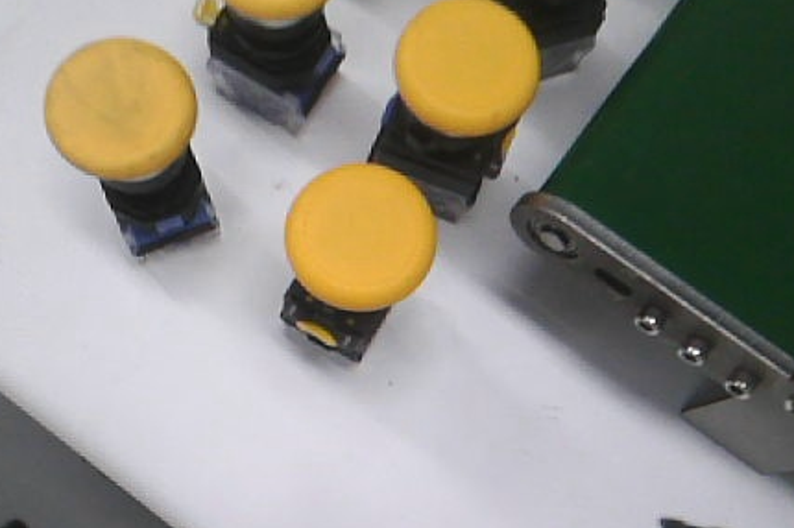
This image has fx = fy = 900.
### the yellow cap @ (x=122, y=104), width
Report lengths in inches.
Somewhere near 1.5 in.

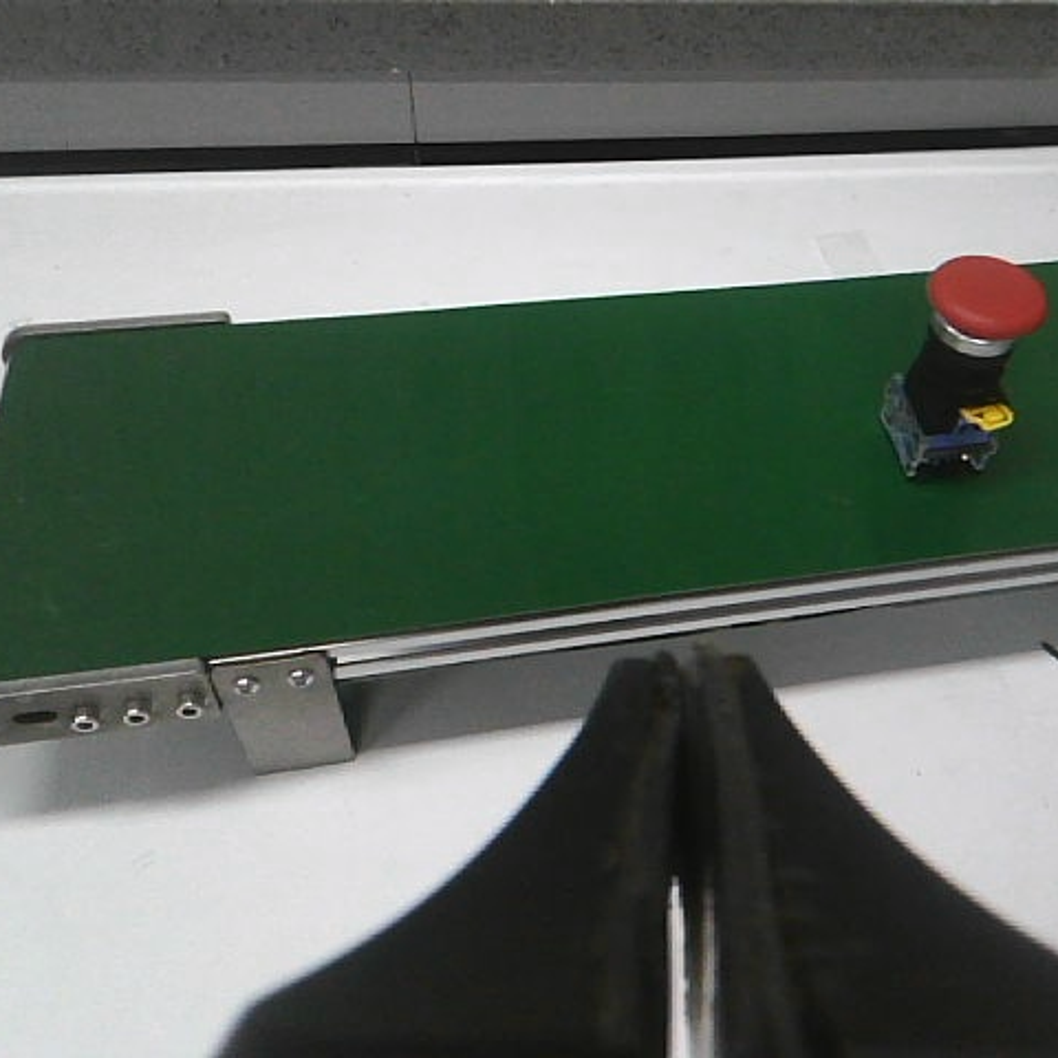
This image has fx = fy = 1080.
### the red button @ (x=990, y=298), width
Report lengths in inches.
Somewhere near 1.4 in.

